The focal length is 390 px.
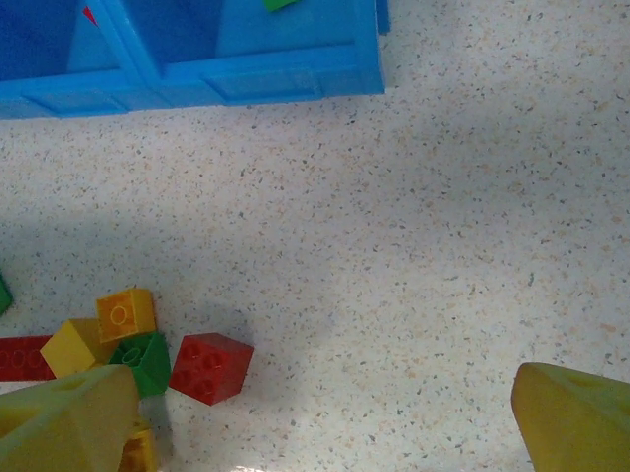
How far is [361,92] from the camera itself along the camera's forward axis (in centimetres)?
24.8

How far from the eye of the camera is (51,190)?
13.17 inches

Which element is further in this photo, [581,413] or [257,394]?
[257,394]

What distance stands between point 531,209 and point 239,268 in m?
0.191

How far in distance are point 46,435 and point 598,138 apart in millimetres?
282

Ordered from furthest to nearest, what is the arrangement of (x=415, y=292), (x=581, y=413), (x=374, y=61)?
(x=415, y=292) → (x=374, y=61) → (x=581, y=413)

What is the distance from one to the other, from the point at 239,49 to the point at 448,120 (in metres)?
0.171

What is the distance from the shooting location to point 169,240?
0.293 metres

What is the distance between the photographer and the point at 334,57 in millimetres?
222

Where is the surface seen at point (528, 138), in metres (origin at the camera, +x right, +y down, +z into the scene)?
(0.131, -0.060, 0.237)

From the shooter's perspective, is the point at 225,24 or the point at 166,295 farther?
the point at 225,24

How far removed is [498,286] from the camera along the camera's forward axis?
22.7 centimetres

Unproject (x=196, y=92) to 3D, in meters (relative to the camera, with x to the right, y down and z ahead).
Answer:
(-0.078, -0.095, 0.258)

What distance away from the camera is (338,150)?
269 mm

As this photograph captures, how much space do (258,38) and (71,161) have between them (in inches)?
7.53

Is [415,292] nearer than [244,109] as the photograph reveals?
Yes

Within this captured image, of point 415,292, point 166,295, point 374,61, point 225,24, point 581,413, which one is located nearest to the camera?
point 581,413

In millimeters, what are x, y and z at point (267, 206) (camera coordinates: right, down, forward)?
(-34, -21, 276)

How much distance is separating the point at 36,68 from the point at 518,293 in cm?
40.6

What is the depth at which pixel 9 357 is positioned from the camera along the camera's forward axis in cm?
28.8

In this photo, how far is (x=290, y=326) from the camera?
0.256 meters

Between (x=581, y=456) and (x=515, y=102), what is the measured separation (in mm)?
227

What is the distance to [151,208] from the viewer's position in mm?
303
